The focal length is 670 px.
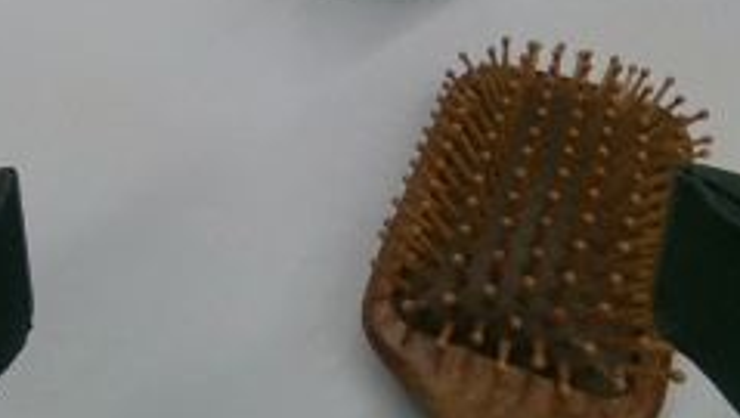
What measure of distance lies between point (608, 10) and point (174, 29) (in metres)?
0.189

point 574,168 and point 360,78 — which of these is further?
point 360,78

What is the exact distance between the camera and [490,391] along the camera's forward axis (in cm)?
18.5

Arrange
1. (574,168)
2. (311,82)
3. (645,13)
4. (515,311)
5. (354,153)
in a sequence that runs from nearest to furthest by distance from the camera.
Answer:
1. (515,311)
2. (574,168)
3. (354,153)
4. (311,82)
5. (645,13)

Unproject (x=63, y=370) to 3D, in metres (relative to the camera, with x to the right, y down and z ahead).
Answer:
(-0.093, 0.049, 0.196)

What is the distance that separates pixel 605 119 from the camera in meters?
0.225

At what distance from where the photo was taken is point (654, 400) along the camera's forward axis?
0.617 feet

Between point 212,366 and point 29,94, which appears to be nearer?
point 212,366

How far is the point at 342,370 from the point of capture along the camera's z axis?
20.2 cm

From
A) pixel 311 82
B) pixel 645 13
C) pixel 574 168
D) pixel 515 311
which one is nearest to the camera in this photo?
pixel 515 311

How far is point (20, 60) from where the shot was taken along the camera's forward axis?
272 millimetres

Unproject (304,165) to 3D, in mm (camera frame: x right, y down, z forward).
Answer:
(-24, -16, 245)

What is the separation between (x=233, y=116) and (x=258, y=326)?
9.0 centimetres

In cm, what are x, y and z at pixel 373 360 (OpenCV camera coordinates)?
(0.0, 4.4, 20.4)

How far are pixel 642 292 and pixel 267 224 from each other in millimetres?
114

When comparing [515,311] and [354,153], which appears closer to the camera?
[515,311]

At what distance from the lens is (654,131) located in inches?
8.92

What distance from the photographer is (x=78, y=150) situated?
0.245 meters

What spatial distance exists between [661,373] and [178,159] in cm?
16.7

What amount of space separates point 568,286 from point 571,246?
0.044 feet

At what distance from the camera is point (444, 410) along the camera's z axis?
182mm

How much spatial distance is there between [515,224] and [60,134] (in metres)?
0.172

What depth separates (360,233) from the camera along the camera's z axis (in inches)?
9.02
